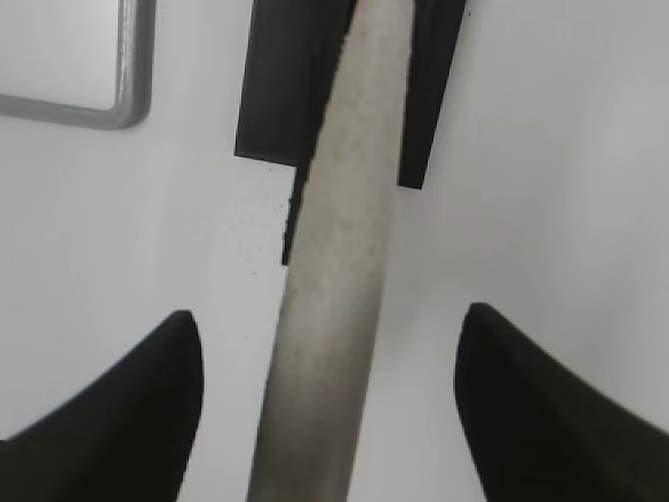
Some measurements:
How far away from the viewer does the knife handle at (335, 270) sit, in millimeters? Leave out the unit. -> 89
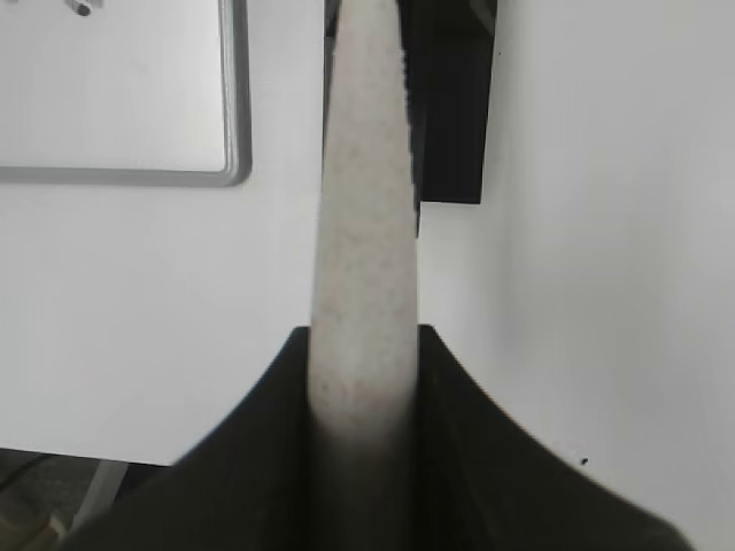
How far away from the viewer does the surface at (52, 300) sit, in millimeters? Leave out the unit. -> 307
